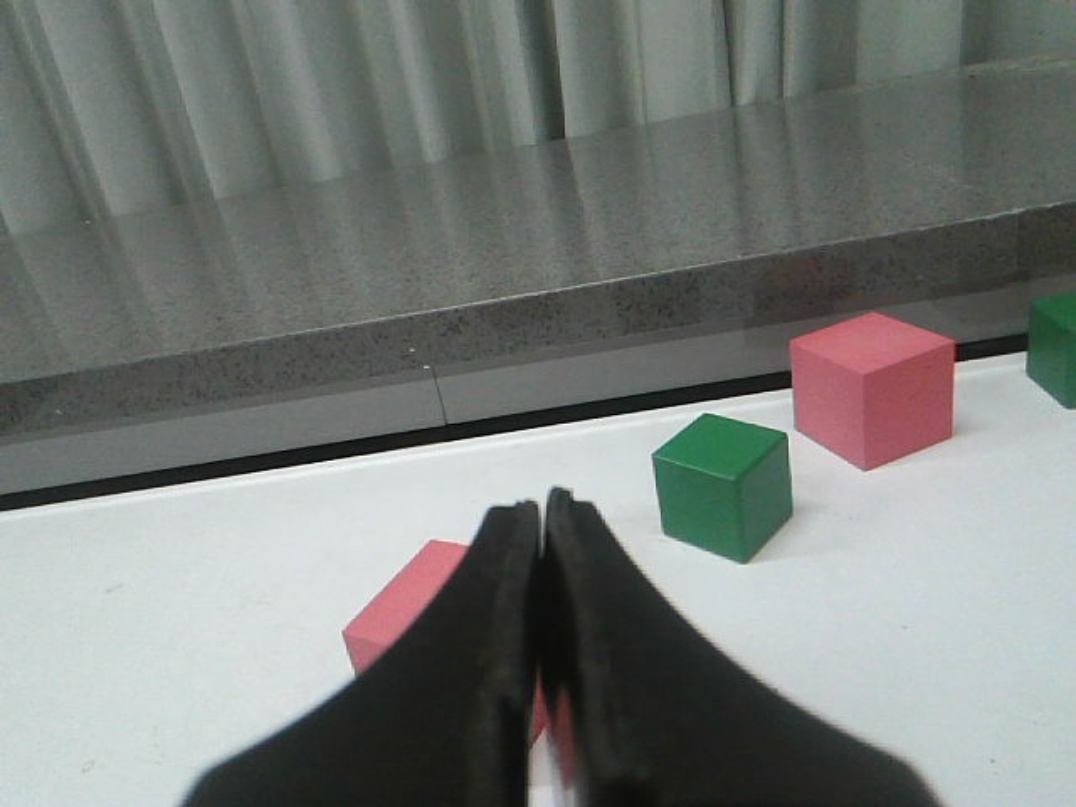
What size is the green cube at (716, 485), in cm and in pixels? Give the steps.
Physical size ≈ 7.3 cm
Edges: (654, 470), (791, 504)
Size in pixels = √((791 − 654)² + (504 − 470)²) = 141 px
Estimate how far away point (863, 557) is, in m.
0.392
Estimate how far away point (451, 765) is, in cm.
6.3
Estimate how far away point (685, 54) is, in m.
1.089
